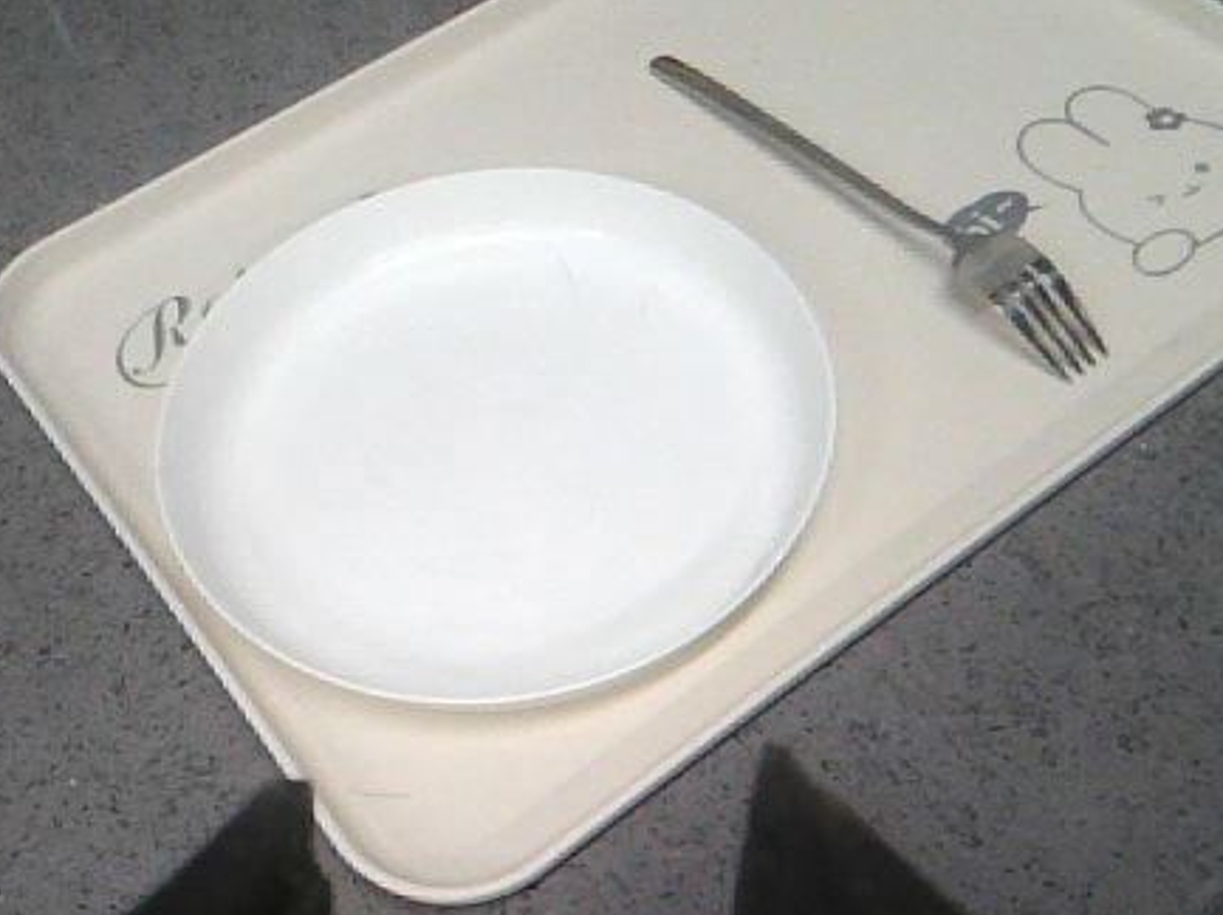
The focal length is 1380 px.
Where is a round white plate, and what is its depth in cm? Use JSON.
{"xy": [498, 433], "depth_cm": 38.8}
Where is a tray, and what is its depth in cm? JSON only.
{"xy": [1094, 88], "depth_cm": 44.4}
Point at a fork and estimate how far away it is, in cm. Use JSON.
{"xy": [1001, 269], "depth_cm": 38.5}
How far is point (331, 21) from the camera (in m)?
0.511
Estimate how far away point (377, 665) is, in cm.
34.9
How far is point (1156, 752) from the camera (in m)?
0.322
